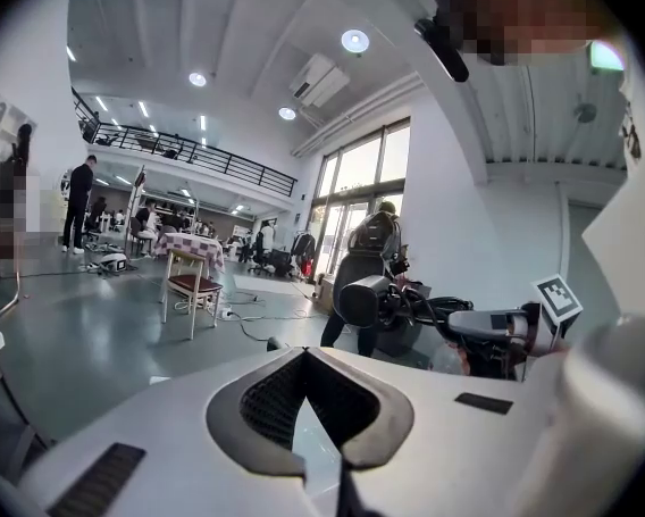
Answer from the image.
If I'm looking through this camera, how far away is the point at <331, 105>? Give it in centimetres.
401.4 centimetres or so.
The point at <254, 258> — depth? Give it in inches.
178.6 inches or so.
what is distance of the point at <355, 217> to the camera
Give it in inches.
Approximately 159.8 inches.
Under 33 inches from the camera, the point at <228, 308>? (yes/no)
No.
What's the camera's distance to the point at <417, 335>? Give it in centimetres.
Roughly 195.6 centimetres.
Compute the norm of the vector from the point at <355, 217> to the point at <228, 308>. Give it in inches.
I'd say 132.0 inches.
